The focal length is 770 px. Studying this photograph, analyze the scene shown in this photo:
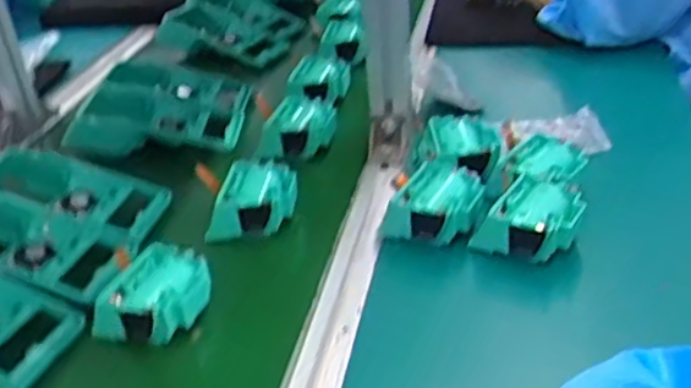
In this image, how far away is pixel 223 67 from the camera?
108.1cm

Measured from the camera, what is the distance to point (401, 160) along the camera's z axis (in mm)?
780

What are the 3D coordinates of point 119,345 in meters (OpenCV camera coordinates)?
(-0.170, 0.114, 0.581)

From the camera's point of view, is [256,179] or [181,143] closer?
[256,179]

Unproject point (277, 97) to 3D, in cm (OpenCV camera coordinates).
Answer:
(-9.6, -13.5, 108.2)

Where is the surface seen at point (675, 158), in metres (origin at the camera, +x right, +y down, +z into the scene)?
(0.464, -0.050, 1.065)

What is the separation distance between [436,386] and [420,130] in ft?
1.24

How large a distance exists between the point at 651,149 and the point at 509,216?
1.769 ft

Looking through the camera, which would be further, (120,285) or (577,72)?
(577,72)

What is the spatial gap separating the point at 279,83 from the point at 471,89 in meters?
0.27

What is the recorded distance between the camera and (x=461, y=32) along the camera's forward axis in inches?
41.82

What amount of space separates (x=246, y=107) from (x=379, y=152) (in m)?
0.20

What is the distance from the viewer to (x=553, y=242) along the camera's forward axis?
0.60 metres

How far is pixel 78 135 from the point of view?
0.84 m

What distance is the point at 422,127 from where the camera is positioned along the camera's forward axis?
2.489ft

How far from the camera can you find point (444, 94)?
2.722 feet

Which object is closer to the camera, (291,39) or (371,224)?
(371,224)

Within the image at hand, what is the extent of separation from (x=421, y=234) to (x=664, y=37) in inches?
21.90

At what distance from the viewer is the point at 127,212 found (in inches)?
29.67

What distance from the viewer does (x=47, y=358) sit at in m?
0.56

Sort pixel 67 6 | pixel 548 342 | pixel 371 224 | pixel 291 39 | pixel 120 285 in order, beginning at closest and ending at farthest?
pixel 120 285
pixel 371 224
pixel 548 342
pixel 291 39
pixel 67 6

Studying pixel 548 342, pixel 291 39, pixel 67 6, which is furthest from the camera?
pixel 67 6

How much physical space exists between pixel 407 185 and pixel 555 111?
19.05 inches
